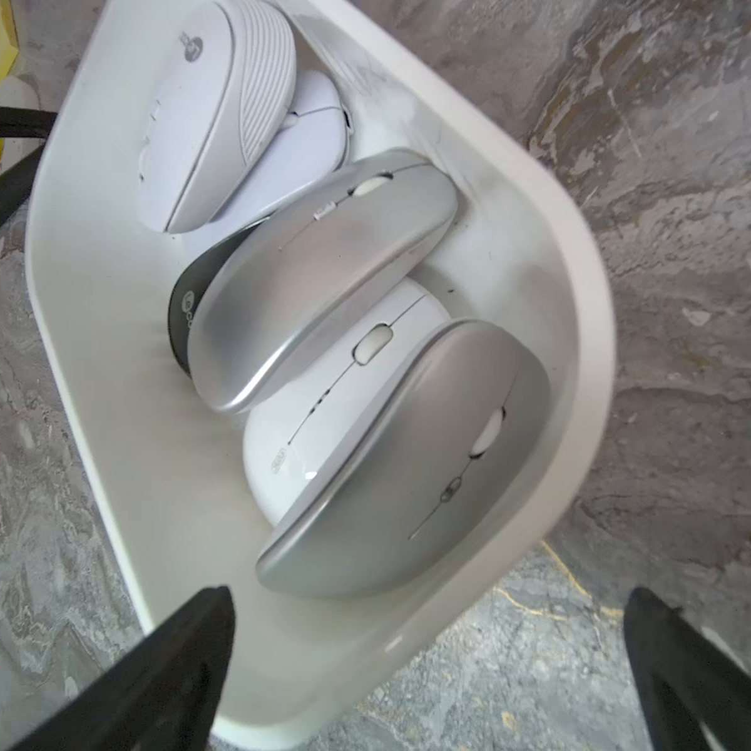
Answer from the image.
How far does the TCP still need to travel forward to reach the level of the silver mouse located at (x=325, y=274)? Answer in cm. 6.1cm
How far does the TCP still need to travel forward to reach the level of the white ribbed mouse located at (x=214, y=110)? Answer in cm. 11.2cm
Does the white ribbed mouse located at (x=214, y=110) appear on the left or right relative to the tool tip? Left
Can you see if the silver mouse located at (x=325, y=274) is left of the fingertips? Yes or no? Yes
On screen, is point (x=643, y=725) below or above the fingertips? Below
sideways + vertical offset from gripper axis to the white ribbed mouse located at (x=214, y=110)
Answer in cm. Left by 7.8cm, up by 9.8cm
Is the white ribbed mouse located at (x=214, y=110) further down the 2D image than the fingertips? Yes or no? No
